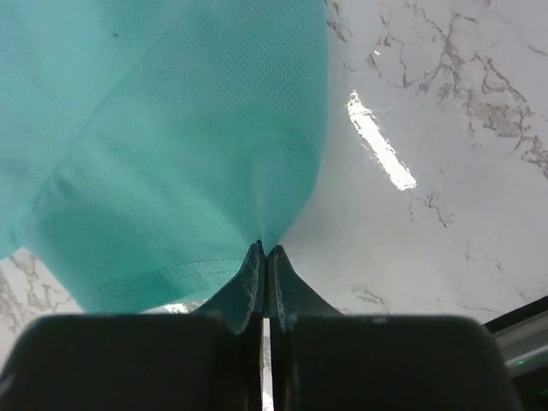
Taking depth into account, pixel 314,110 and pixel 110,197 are 0.103 meters apart.
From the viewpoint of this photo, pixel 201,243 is 0.161 meters away.
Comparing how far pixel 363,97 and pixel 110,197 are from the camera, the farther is pixel 110,197.
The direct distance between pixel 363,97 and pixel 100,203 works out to 0.130 meters.
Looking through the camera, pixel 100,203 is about 0.161 meters away.
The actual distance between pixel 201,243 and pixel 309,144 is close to 0.069 meters.
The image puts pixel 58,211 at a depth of 0.164 meters.
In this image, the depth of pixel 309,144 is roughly 0.143 meters.
